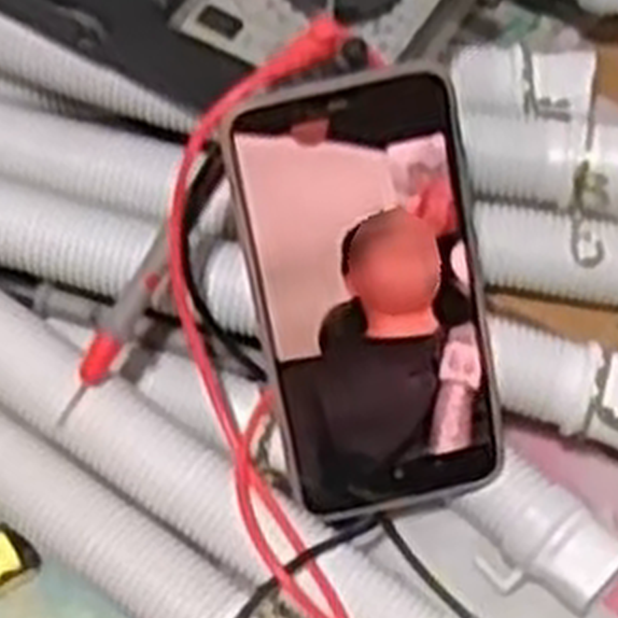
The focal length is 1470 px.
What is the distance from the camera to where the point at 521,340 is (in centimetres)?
53.0

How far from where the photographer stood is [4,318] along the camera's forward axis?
52.3 cm

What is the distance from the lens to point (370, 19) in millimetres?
510

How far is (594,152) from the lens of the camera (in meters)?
0.53

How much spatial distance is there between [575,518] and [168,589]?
14.7 centimetres

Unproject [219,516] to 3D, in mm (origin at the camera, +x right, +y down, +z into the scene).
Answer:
(-31, 71, 502)

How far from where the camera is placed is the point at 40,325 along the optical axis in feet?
1.72

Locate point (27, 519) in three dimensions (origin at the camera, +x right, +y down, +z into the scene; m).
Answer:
(-0.098, 0.074, 0.509)

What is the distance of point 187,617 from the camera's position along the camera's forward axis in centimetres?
49.2

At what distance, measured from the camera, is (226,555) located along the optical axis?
1.620 feet

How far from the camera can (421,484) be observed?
0.53m

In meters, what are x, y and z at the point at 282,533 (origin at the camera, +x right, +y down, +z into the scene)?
(-0.009, 0.076, 0.495)

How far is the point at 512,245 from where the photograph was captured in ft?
1.78
